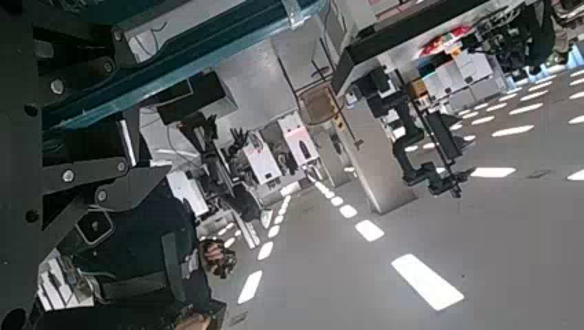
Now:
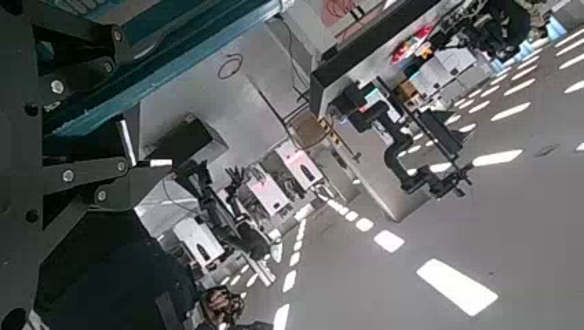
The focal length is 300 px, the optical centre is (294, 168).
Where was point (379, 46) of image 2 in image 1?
[417, 34]
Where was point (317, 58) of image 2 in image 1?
[352, 34]
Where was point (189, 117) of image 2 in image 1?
[205, 69]
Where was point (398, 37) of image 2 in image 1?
[436, 30]
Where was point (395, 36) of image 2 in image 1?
[435, 28]
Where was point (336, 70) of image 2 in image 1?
[370, 50]
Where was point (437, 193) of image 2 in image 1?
[435, 190]
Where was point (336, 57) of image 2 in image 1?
[373, 36]
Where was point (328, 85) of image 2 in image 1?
[359, 63]
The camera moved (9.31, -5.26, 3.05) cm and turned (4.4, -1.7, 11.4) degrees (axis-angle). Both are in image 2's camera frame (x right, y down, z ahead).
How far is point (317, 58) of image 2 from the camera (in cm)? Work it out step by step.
In image 1: (352, 34)
Lens distortion: small
Corrected for the turn = (352, 34) rotated by (-4.4, 1.7, -11.4) degrees = (335, 51)
Parallax in x = 335 - 317 = 18 px
Pixels from centre = 335 - 294 = 41 px
Depth = (focal length * move right - pixels from centre * move ahead) / parallax = (300 * 9.31 - 41 * 3.05) / 18 = (2793 - 125.05) / 18 = 2667.95 / 18 = 148.2 cm
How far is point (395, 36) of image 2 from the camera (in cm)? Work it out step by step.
In image 1: (435, 28)
Lens distortion: small
Corrected for the turn = (435, 28) rotated by (-4.4, 1.7, -11.4) degrees = (413, 28)
Parallax in x = 413 - 395 = 18 px
Pixels from centre = 413 - 294 = 119 px
Depth = (focal length * move right - pixels from centre * move ahead) / parallax = (300 * 9.31 - 119 * 3.05) / 18 = (2793 - 362.95) / 18 = 2430.05 / 18 = 135.0 cm
